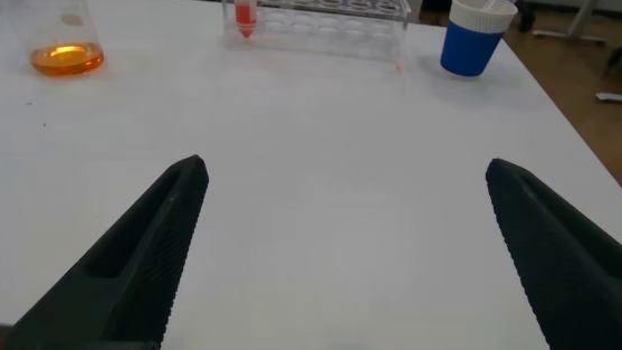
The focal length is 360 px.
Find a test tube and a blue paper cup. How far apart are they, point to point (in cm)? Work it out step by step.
Test tube: at (245, 3), depth: about 45.8 cm
Blue paper cup: at (477, 26), depth: about 43.1 cm
Difference in the image plane: about 28.6 cm
Depth difference = 45.8 - 43.1 = 2.7 cm
Distance = sqrt(difference in the image plane^2 + depth difference^2) = sqrt(28.6^2 + 2.7^2) = 28.7 cm
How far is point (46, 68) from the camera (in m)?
0.401
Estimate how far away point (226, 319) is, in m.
0.228
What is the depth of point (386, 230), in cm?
29.1
